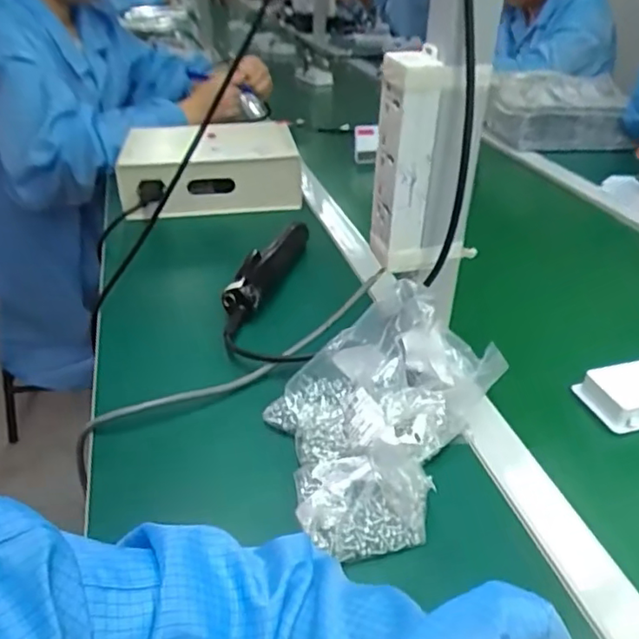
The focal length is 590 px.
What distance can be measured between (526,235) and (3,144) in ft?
3.466

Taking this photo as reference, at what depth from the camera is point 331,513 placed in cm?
40.0

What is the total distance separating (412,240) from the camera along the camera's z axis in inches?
20.80

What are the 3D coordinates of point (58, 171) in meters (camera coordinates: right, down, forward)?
(-0.451, -0.256, 1.019)

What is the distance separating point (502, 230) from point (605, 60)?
36.71 inches

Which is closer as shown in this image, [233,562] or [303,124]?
[233,562]

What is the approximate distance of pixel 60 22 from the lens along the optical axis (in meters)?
1.279

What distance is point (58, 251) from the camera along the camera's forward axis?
51.60 inches

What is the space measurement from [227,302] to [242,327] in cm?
3.2

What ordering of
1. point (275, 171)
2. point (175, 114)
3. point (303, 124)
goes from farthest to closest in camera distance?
point (303, 124)
point (175, 114)
point (275, 171)

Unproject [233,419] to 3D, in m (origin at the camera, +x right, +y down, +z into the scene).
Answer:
(-0.075, 0.087, 0.511)

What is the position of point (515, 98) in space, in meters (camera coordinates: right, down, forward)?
(0.433, -0.489, 1.304)

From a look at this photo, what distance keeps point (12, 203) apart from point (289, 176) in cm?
68.8

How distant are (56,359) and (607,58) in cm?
180.2

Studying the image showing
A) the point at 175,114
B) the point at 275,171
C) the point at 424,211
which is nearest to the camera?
the point at 424,211

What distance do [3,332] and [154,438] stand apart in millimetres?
1263

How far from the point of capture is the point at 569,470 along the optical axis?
1124 millimetres

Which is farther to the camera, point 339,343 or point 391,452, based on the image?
point 339,343

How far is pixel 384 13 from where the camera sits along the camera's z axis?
264.8 cm

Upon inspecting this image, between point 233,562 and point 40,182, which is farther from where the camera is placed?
point 40,182

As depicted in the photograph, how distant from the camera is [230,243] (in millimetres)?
813

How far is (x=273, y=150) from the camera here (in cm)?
88.1

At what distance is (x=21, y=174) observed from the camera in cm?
110.7
